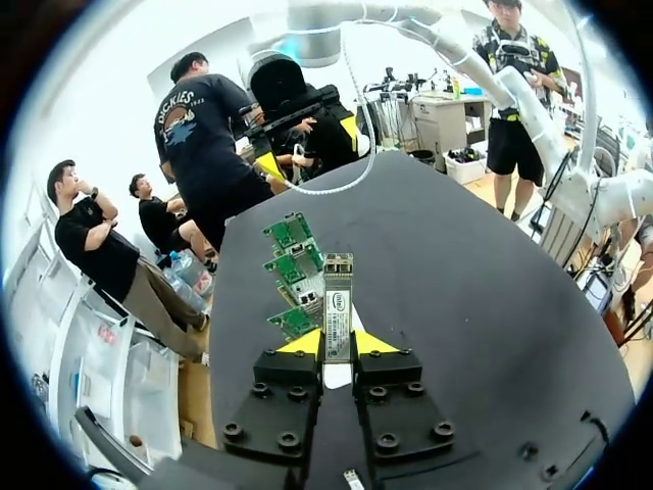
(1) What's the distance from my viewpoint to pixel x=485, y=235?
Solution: 35.1 cm.
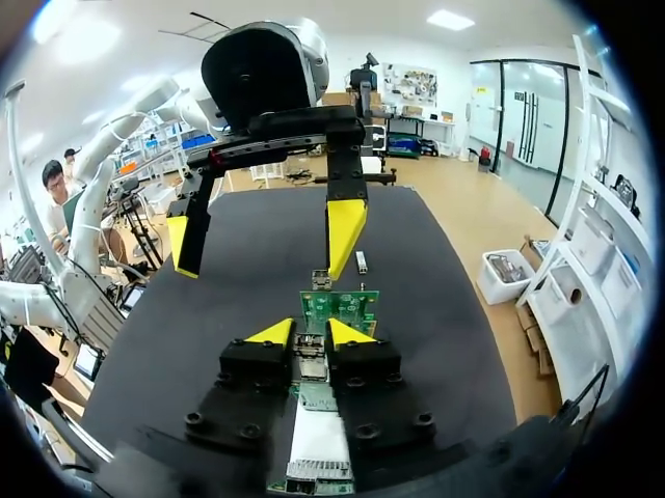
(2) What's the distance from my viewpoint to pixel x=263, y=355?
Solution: 7.3 cm.
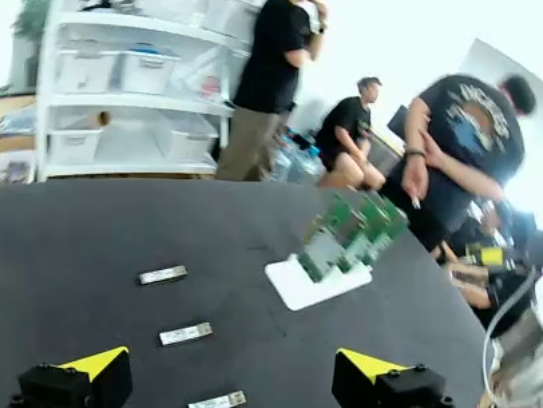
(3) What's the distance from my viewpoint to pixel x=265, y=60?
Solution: 118.2 cm.
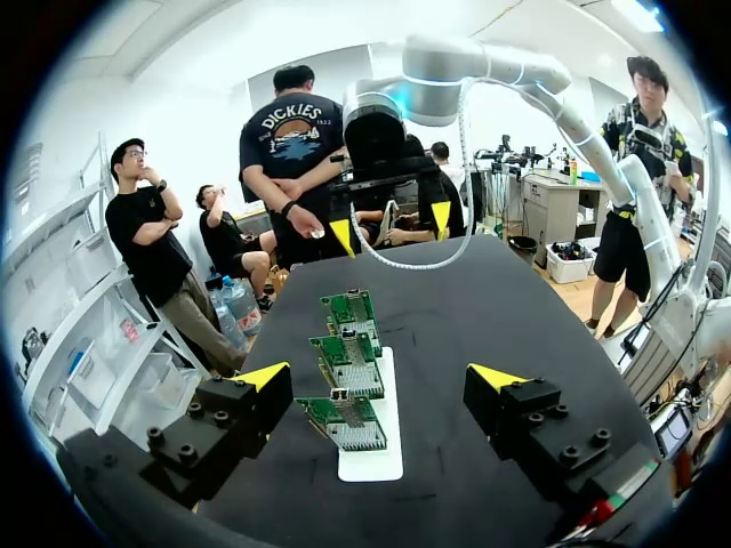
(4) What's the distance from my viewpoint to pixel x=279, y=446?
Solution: 26.5 cm.
